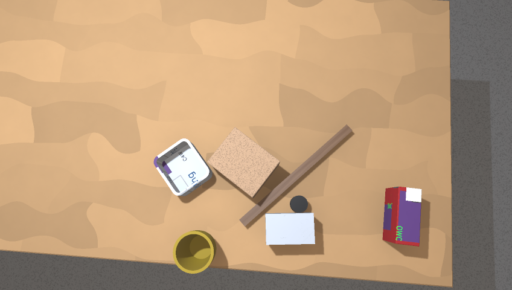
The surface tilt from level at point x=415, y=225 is 0 deg.
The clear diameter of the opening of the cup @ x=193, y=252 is 5.2 centimeters.
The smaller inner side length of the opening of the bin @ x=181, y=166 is 6.0 centimeters.
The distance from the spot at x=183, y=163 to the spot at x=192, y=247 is 14.2 centimeters.
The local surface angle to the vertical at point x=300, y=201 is 90 deg.
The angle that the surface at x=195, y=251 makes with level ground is 1 deg.
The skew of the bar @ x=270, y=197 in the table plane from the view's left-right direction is 41 deg.
